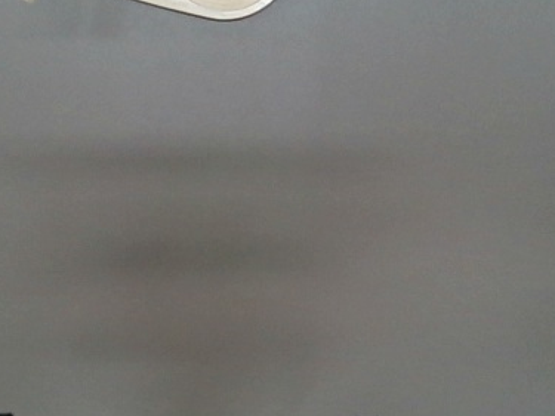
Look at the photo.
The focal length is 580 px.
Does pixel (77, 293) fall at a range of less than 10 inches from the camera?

No

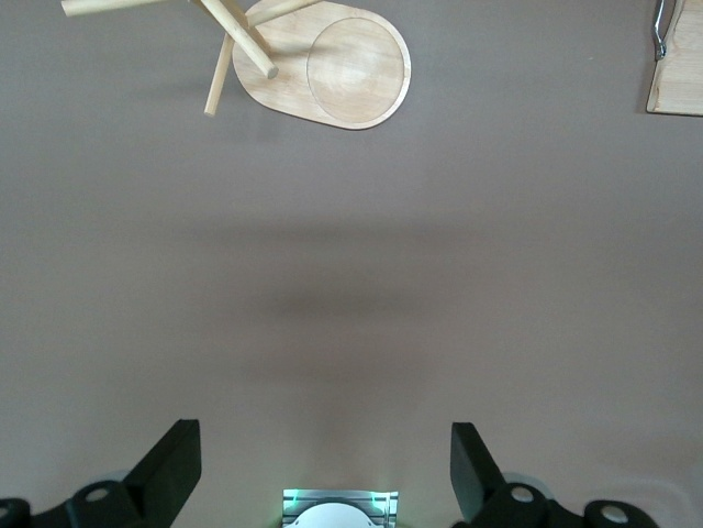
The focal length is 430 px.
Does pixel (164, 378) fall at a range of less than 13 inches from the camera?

No

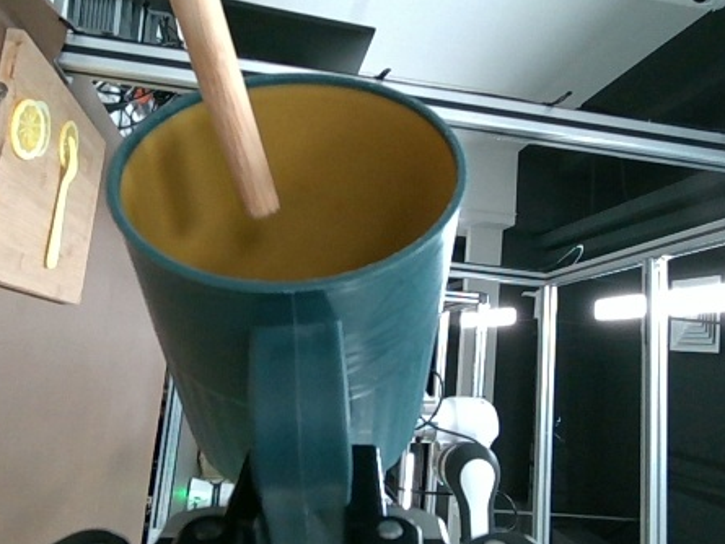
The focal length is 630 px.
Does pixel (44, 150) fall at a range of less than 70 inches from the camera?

Yes

